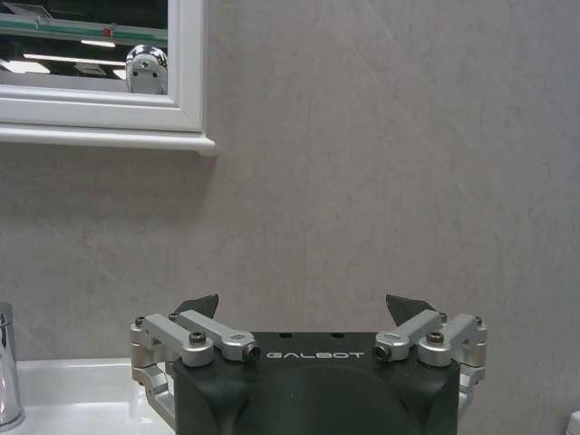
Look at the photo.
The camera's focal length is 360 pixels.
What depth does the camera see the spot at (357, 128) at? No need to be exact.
Roughly 24 inches.
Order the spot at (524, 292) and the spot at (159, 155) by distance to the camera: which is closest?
The spot at (159, 155).
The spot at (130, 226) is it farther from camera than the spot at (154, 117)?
Yep.
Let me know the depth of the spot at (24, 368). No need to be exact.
Roughly 23 inches.
